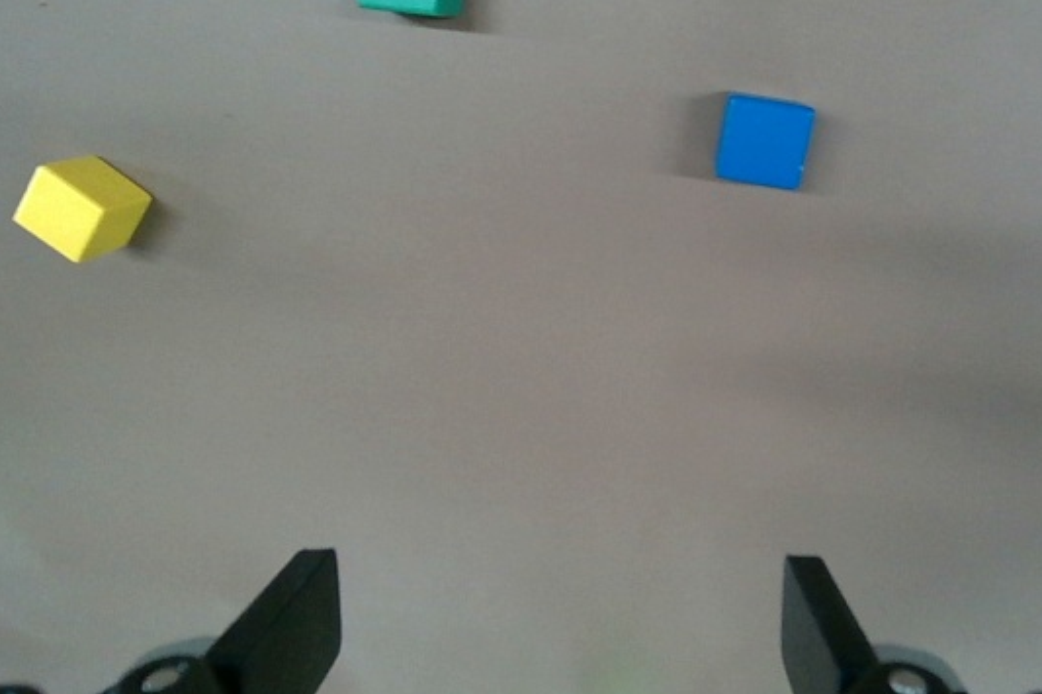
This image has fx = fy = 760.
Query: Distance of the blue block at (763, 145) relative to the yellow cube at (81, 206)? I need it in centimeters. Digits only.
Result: 45.0
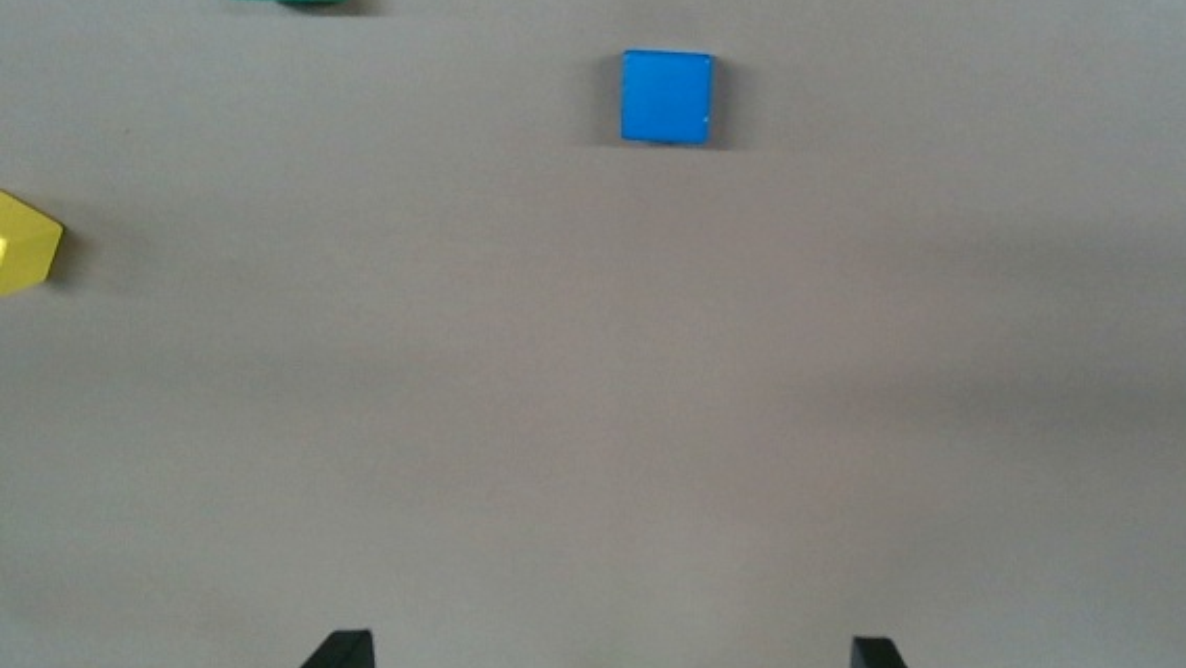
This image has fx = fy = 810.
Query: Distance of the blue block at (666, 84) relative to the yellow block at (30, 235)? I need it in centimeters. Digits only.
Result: 44.1
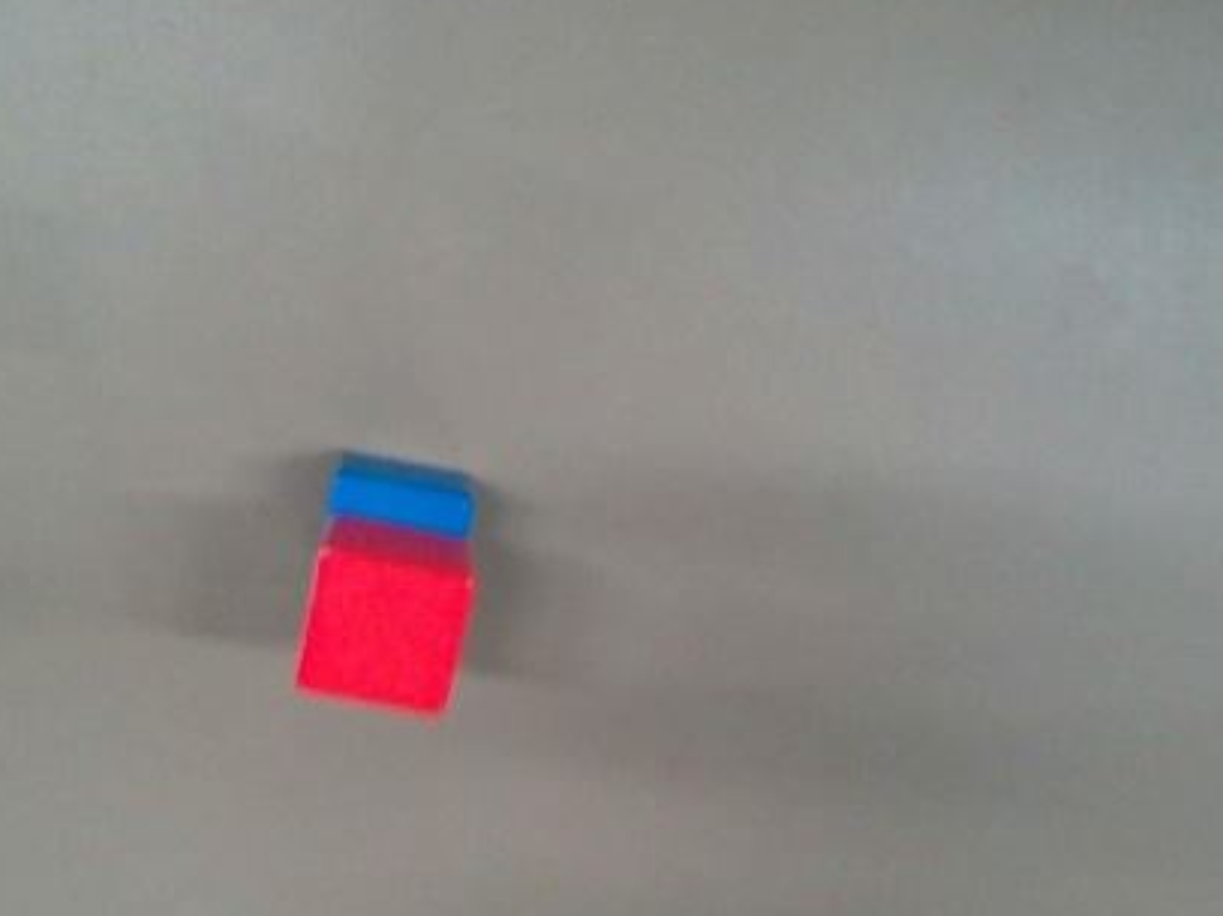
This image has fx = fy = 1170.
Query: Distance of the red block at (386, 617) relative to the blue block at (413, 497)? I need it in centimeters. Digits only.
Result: 5.7
